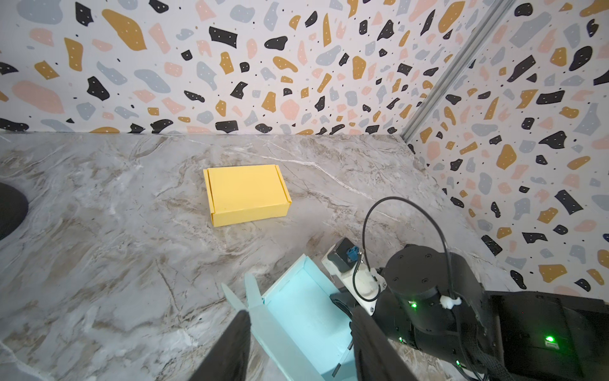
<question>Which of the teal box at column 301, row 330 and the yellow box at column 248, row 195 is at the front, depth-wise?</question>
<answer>the teal box</answer>
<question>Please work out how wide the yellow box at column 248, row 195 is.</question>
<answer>151 mm</answer>
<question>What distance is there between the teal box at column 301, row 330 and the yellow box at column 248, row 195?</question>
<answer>238 mm</answer>
